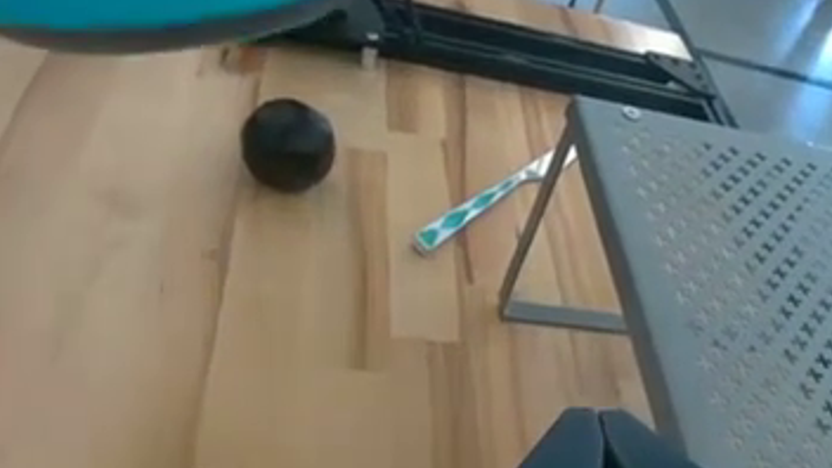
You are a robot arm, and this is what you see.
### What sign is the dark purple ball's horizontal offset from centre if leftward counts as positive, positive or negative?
positive

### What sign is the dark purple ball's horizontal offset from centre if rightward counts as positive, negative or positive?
negative

